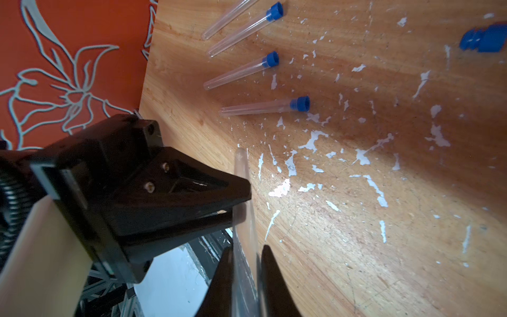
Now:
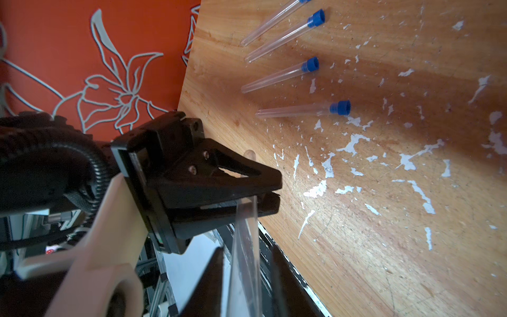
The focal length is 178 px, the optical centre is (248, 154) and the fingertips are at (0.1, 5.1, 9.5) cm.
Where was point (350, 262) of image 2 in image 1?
[314, 260]
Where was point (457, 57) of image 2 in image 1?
[402, 53]
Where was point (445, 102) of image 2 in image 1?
[393, 97]
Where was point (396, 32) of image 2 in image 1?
[349, 27]
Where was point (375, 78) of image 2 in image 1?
[331, 73]
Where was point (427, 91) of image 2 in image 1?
[377, 86]
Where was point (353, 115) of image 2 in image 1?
[312, 111]
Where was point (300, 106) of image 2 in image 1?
[262, 103]
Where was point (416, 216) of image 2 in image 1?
[371, 210]
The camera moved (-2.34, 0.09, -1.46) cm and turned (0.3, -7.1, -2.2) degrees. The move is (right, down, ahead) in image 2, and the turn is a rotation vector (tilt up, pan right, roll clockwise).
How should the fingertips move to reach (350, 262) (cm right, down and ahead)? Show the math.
Same point in image 1: (314, 260)
Lens distortion: small
Without the rotation = (314, 260) rotated by (-0.3, 7.1, 2.2) degrees = (336, 270)
Disparity in x = 336 - 350 = -14 px
Pixels from centre = 336 - 248 = 88 px
Depth = (focal length * move right - pixels from centre * move ahead) / disparity = (178 * (-2.34) - 88 * (-1.46)) / (-14) = (-416.52 - (-128.48)) / (-14) = -288.04 / (-14) = 20.6 cm
Right of the camera ~ 11.9 cm
Down from the camera ~ 11.7 cm
From the fingertips = (right, down, depth) - fingertips = (11.9, 11.7, 20.6) - (0.1, 5.1, 9.5) = (11.8, 6.6, 11.1) cm
Between the fingers? no
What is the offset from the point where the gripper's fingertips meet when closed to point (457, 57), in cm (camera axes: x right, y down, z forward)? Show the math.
Same point in image 1: (402, 53)
Lens distortion: small
Without the rotation = (402, 53) rotated by (-0.3, 7.1, 2.2) degrees = (449, 48)
Disparity in y = 48 - 57 = -9 px, too small to triangulate
Depth ~ 15.6 cm
Right of the camera ~ 18.5 cm
Down from the camera ~ -7.9 cm
From the fingertips = (right, down, depth) - fingertips = (18.5, -7.9, 15.6) - (0.1, 5.1, 9.5) = (18.4, -13.0, 6.1) cm
Between the fingers? no
